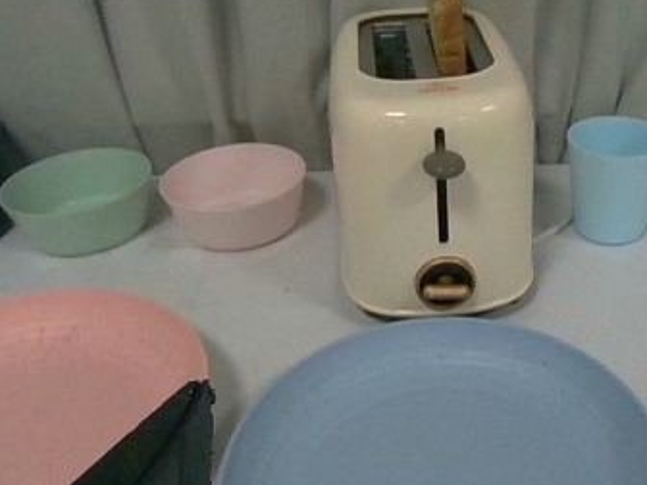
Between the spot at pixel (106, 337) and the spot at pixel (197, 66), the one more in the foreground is the spot at pixel (106, 337).
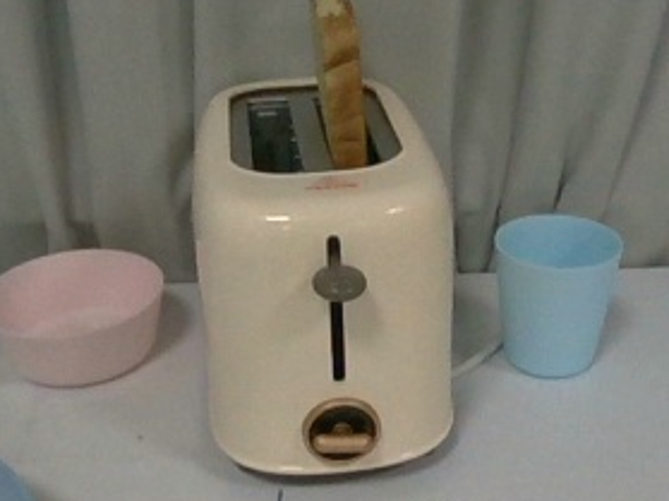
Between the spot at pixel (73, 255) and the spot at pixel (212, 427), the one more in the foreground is the spot at pixel (212, 427).
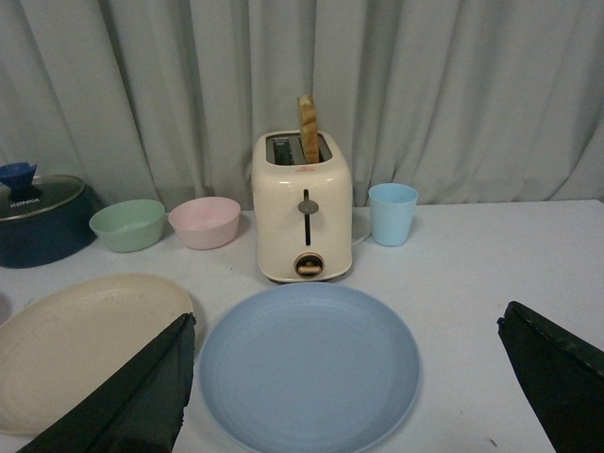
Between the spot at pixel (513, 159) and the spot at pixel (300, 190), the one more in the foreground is the spot at pixel (300, 190).
